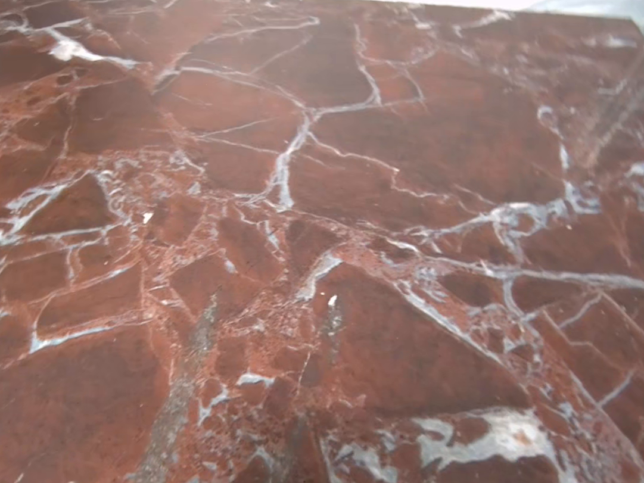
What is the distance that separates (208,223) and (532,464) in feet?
0.562

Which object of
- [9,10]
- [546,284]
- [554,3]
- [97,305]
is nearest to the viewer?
[97,305]

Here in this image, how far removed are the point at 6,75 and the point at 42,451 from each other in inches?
9.51

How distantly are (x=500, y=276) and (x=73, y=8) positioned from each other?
1.175 feet

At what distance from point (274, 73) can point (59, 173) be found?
152 millimetres

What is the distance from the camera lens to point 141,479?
0.132 metres

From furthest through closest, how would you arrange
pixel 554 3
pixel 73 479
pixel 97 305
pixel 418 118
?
pixel 554 3 → pixel 418 118 → pixel 97 305 → pixel 73 479

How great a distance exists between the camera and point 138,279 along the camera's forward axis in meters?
0.181

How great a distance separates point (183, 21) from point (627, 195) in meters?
0.321

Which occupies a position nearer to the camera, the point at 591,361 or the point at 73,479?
the point at 73,479

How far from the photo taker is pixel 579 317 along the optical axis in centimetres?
19.5

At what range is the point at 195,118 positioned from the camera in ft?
0.830

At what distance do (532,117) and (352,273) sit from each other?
0.175 m

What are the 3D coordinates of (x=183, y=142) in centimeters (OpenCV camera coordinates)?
(-8.4, -5.4, 23.9)

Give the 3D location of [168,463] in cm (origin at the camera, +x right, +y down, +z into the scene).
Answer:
(-5.7, 7.6, 13.6)

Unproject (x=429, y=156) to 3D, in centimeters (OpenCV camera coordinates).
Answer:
(6.2, -4.6, 25.2)

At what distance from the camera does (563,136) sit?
10.87 inches

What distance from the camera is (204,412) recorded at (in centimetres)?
14.9

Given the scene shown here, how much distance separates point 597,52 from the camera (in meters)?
0.342

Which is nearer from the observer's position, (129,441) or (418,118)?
(129,441)

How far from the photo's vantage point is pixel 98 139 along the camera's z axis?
0.765ft

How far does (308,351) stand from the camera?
0.554 ft
